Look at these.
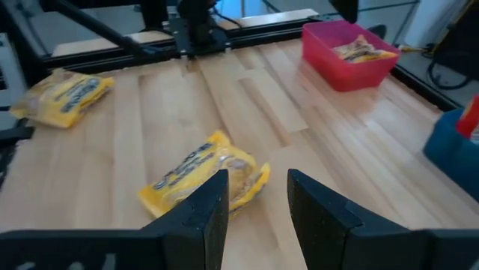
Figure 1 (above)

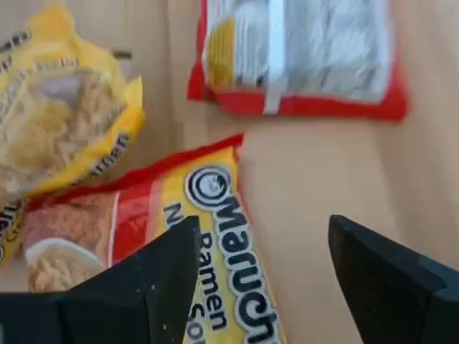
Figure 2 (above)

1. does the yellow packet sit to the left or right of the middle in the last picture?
left
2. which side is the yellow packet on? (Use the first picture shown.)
left
